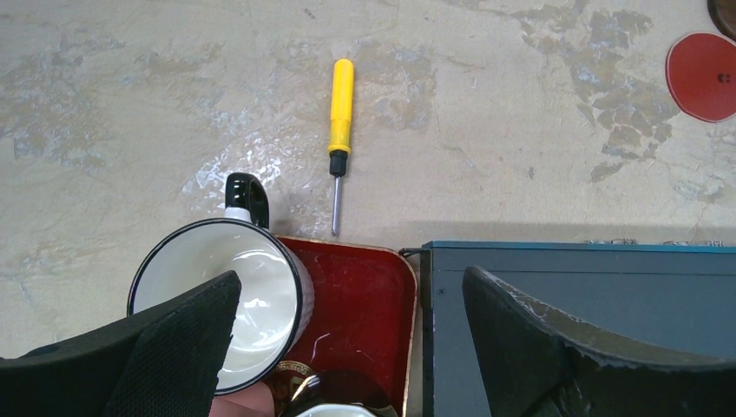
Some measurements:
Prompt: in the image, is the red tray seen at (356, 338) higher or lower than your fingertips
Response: lower

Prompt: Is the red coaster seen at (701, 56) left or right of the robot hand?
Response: right

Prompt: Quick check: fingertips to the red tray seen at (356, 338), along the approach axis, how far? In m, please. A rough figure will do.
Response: 0.04

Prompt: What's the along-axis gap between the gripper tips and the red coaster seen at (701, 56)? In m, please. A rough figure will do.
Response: 0.25

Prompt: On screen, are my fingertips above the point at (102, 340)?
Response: yes

